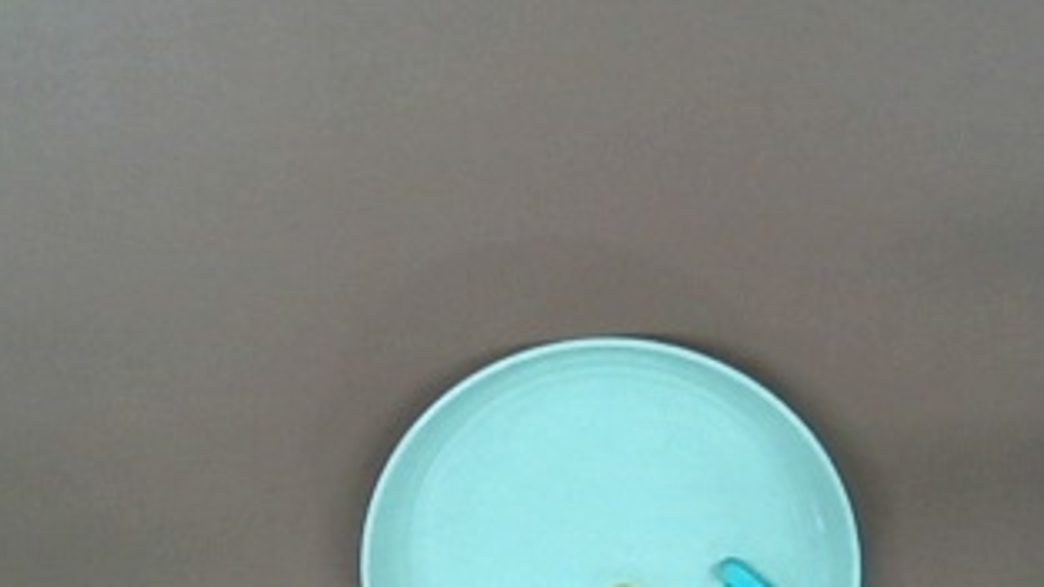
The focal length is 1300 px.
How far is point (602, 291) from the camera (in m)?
0.505
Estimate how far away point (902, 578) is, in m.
0.532
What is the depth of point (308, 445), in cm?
53.0
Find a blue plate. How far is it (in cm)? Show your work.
Position in the image: (588, 468)
Edges: (361, 568), (858, 568)
Size in pixels = 858 - 361 = 497 px
True size ~ 19.8 cm
Distance = focal length * true size / size in pixels = 1300 * 19.8 / 497 = 51.8 cm
